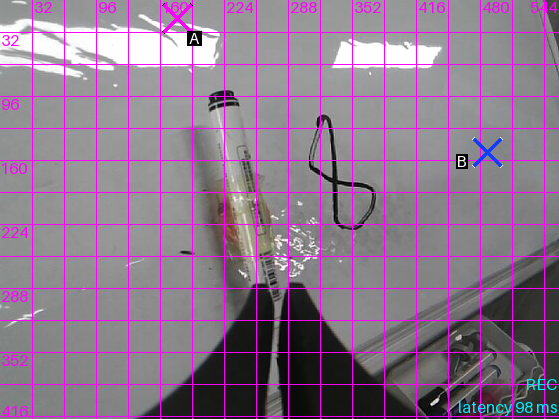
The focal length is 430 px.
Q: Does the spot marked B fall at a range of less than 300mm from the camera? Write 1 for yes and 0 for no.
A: 0
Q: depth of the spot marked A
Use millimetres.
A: 232mm
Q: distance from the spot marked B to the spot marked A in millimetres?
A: 319mm
